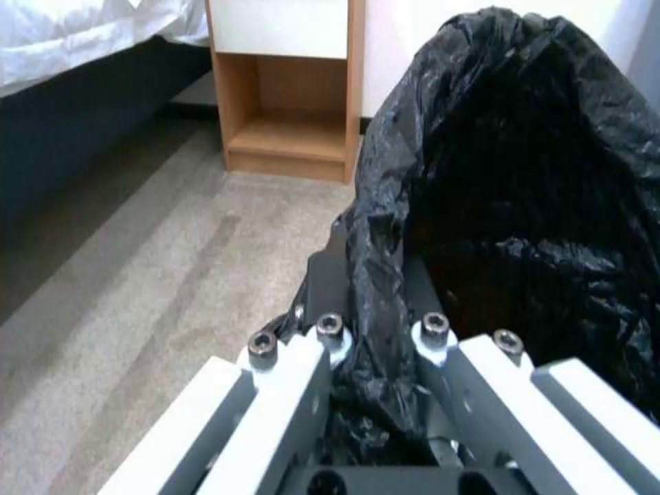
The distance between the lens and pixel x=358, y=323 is 97 mm.
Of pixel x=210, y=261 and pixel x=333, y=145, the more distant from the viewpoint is pixel x=333, y=145.
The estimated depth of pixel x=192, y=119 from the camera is 1349 mm.
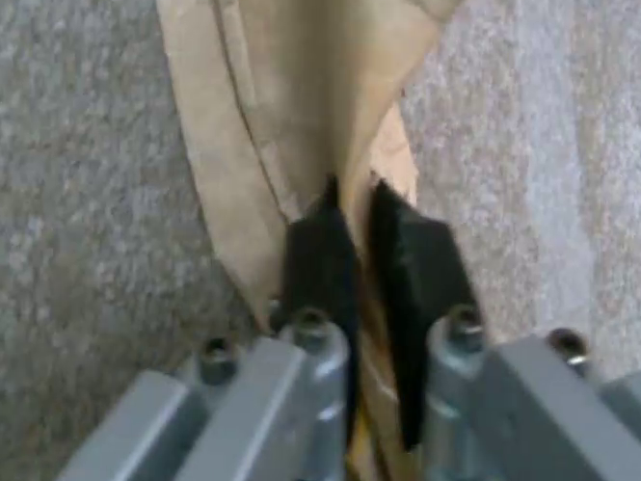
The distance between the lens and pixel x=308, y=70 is 133 mm.
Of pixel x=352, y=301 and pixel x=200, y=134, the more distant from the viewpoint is pixel x=200, y=134.
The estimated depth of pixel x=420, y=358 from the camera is 95 mm.
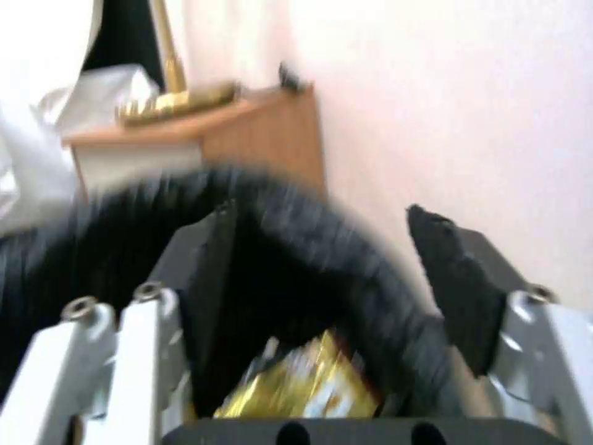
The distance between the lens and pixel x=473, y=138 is 522 mm.
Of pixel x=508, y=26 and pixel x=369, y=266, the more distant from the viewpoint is pixel x=508, y=26.
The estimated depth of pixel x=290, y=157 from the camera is 574 mm.
